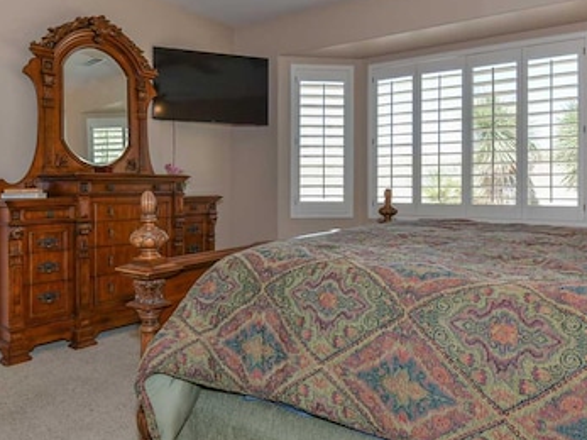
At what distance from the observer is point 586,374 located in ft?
3.55

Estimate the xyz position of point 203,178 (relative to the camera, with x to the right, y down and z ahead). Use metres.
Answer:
(-0.92, -0.43, 5.21)

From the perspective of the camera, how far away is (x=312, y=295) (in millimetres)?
1391

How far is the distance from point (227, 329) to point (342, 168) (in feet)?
12.8

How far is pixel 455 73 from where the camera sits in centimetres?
471

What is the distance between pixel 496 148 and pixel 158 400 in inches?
151

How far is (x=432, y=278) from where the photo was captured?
129cm

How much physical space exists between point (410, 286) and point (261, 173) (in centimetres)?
419

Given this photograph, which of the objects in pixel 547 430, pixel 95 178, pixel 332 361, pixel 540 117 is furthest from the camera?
pixel 540 117

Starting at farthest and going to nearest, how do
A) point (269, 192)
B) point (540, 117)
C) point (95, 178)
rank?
point (269, 192)
point (540, 117)
point (95, 178)

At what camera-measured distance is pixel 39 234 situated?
322cm

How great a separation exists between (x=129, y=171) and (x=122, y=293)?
1068 mm

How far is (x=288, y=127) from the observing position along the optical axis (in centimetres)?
522

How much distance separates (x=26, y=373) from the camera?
294 centimetres

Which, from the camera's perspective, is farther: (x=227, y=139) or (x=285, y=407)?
(x=227, y=139)

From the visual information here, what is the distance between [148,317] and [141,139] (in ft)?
9.90

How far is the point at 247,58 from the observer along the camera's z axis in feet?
16.4

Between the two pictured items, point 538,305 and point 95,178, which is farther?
point 95,178

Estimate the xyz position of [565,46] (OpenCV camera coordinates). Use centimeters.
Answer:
(215, -139, 427)

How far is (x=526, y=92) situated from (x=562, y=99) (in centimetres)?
27

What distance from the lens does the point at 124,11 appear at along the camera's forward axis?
426cm

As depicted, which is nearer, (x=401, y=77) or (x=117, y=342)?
(x=117, y=342)

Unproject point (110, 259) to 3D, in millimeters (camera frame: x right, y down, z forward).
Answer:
(-1302, 278, 3625)
